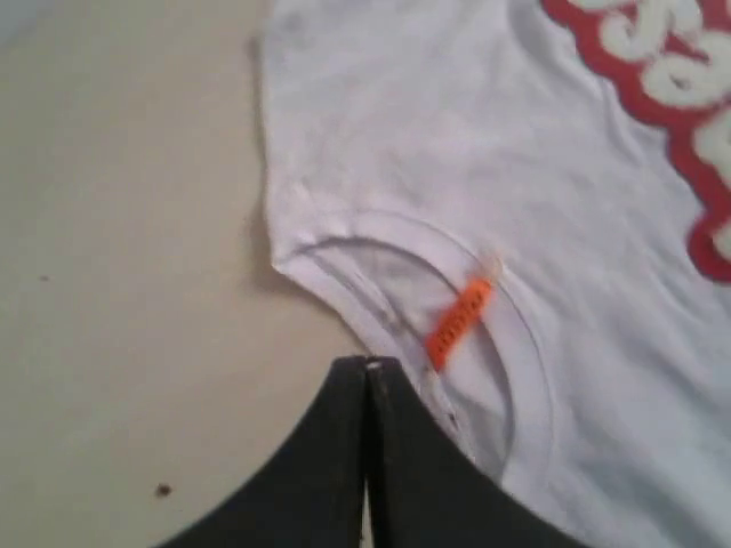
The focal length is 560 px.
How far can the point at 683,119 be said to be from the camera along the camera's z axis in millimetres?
275

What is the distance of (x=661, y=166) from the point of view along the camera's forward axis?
0.900 feet

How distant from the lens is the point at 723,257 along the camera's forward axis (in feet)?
0.84

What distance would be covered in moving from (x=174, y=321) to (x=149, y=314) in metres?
0.02

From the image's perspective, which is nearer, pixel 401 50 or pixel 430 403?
pixel 430 403

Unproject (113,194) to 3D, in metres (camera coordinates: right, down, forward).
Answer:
(-0.172, -0.037, 0.390)

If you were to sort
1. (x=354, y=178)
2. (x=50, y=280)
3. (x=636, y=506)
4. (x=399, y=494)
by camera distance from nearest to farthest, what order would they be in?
1. (x=399, y=494)
2. (x=636, y=506)
3. (x=354, y=178)
4. (x=50, y=280)

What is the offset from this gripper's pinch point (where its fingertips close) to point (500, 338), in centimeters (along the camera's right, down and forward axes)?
(6.6, 1.2, 15.9)

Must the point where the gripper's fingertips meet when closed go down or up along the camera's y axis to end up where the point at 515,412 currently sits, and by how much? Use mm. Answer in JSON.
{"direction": "down", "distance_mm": 46}

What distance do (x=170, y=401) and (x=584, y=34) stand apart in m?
0.31

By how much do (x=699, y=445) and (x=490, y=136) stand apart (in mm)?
177

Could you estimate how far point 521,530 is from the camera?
6.1cm

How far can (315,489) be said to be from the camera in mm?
70

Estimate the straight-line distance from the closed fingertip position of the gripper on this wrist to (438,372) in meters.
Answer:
0.17

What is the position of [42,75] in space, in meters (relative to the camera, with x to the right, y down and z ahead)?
(-0.247, -0.133, 0.438)

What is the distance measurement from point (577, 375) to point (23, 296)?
14.40 inches

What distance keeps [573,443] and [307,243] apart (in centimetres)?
17.0

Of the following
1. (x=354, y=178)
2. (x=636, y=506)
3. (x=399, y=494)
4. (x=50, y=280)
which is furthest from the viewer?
(x=50, y=280)

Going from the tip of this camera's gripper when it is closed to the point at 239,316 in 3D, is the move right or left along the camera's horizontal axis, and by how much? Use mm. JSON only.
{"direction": "left", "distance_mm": 76}

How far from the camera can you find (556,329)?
273 mm

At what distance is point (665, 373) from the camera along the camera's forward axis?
0.840ft

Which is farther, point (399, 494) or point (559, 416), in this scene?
point (559, 416)

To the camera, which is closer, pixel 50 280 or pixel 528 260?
pixel 528 260

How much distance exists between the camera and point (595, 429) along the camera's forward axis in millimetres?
259

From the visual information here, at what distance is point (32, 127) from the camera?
431 mm

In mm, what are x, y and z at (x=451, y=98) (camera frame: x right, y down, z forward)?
(50, -85, 320)

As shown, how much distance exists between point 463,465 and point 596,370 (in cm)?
21.2
